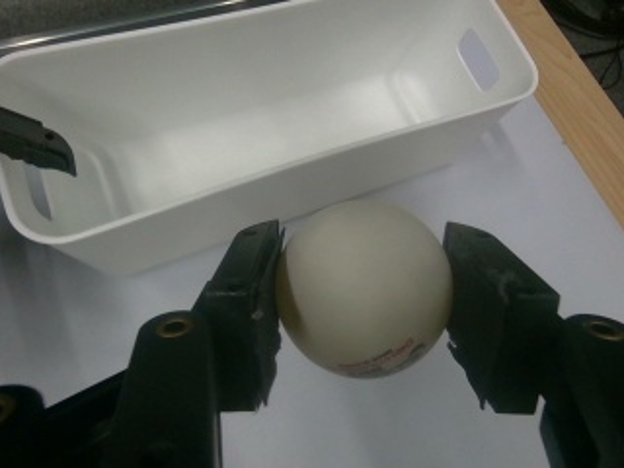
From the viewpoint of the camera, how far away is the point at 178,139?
29.7 centimetres

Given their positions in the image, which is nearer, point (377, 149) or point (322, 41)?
point (377, 149)

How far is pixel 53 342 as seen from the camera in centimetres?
24.7

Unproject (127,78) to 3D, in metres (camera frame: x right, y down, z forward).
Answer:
(-0.102, -0.086, 0.235)

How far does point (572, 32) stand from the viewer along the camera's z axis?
1.278m

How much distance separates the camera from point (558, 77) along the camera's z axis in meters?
0.394

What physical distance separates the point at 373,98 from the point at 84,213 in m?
0.219

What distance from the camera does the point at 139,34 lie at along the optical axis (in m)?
0.211

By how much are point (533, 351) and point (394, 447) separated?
0.214 m

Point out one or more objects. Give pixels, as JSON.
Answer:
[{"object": "cream ball", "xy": [365, 287]}]

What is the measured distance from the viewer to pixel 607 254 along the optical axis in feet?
1.048

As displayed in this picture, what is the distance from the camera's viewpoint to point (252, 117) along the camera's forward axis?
1.015 feet

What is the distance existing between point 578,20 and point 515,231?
4.404ft

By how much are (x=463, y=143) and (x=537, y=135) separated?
4.52 inches

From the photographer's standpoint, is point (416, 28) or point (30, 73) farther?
point (416, 28)

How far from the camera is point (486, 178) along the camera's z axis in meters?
0.326

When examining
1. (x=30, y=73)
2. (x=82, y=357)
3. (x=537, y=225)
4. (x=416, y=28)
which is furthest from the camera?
(x=537, y=225)

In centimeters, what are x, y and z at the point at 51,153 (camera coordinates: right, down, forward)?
(-10.5, -3.3, 17.2)
